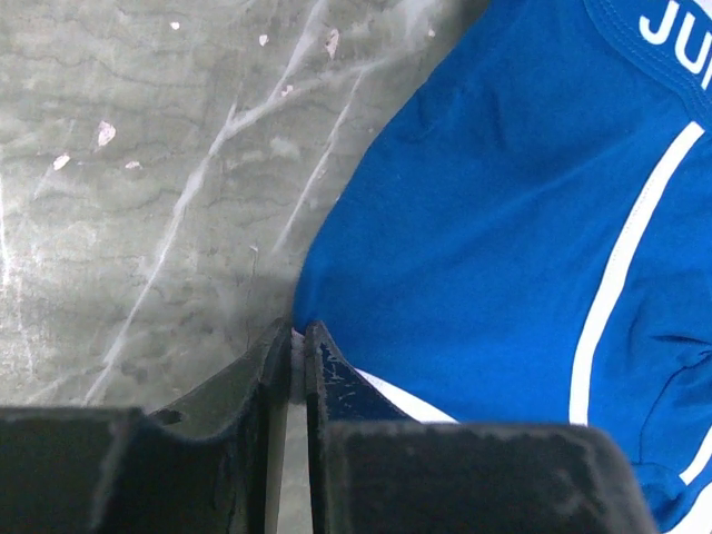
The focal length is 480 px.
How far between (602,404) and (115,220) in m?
0.203

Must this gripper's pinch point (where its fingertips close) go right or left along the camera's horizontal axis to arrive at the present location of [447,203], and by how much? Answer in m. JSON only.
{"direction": "right", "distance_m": 0.048}

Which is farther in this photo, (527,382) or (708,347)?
(708,347)

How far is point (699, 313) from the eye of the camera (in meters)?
0.212

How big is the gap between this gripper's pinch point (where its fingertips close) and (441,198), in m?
0.062

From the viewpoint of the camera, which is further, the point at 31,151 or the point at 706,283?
the point at 706,283

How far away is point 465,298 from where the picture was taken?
17.1 centimetres

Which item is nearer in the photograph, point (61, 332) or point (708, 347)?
point (61, 332)

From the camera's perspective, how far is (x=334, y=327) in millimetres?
156

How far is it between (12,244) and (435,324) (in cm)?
12.9

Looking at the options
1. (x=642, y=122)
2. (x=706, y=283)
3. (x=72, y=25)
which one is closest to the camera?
(x=72, y=25)

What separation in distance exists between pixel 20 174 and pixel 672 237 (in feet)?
0.755

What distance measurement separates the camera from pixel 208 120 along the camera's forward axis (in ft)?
0.421

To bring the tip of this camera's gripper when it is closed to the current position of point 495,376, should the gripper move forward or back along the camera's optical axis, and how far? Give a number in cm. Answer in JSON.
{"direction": "forward", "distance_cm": 3.7}

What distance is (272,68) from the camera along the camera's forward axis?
0.132 meters

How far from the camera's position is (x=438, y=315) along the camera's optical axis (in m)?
0.168

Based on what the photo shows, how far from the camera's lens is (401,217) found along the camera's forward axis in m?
0.156

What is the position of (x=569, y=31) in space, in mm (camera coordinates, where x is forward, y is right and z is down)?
(162, 69, -77)

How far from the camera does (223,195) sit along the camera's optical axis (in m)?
0.135

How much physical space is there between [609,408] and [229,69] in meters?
0.202

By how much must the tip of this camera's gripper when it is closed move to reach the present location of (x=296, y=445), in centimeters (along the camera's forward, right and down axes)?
(1.6, -0.2, 4.3)

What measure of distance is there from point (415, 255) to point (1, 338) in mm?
123

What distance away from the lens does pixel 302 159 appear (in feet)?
0.463

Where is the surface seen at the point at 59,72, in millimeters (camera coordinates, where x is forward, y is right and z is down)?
(112, -73, -48)

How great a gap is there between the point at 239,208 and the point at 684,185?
0.175 metres

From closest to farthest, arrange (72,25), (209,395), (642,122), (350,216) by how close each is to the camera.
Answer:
(209,395) < (72,25) < (350,216) < (642,122)

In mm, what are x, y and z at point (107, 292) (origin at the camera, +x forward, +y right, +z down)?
(128, -69, 7)
